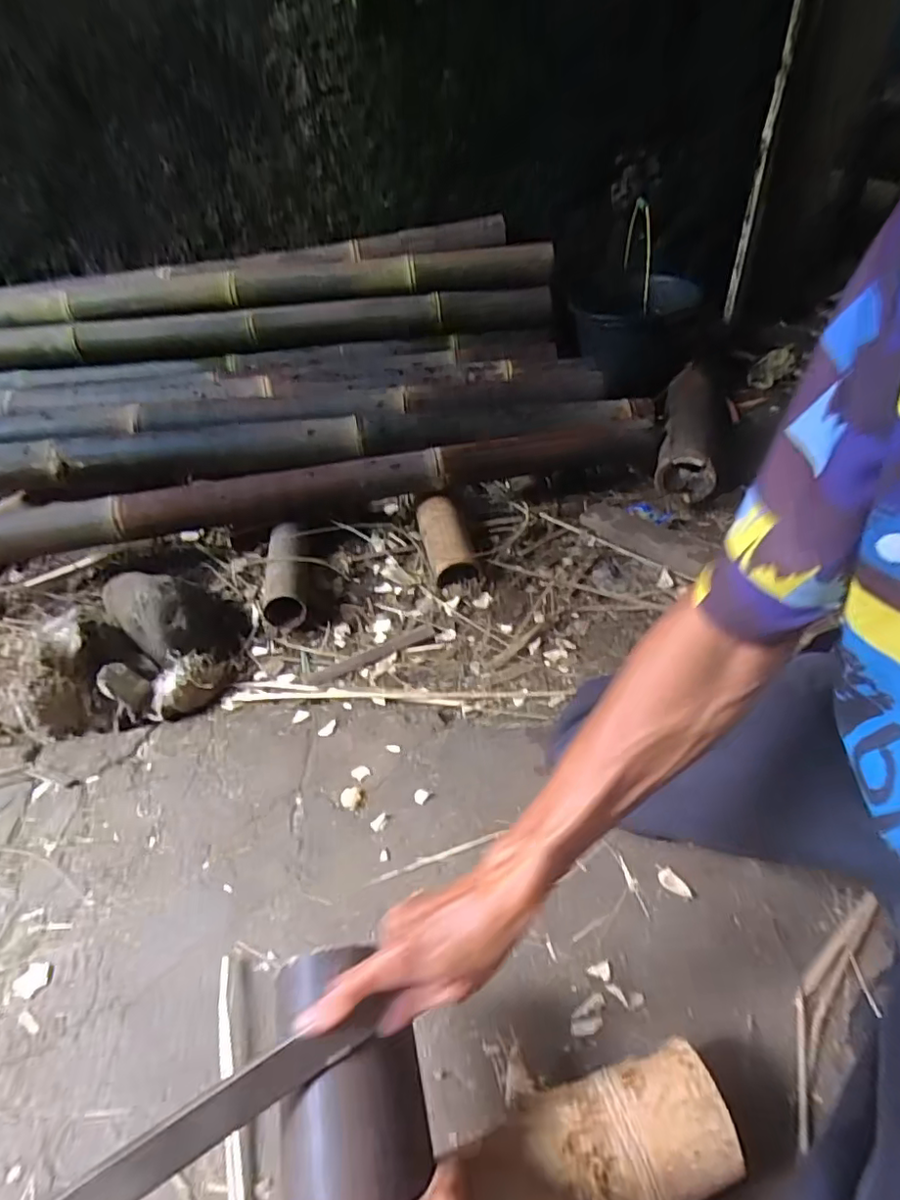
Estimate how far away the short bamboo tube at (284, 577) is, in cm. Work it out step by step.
Endpoints: (280, 524), (286, 633)
Physical span ≈ 16.9 cm
Span in the image = √((286 − 280)² + (633 − 524)²) = 109 px
Focal length ≈ 580 px
Distance from the camera = focal length × physical span / span in the image = 580 × 16.9 / 109 = 89.9 cm
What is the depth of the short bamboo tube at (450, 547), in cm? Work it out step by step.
Endpoints: (431, 496), (459, 583)
Physical span ≈ 15.3 cm
Span in the image = √((459 − 431)² + (583 − 496)²) = 91 px
Distance from the camera = focal length × physical span / span in the image = 580 × 15.3 / 91 = 97.5 cm
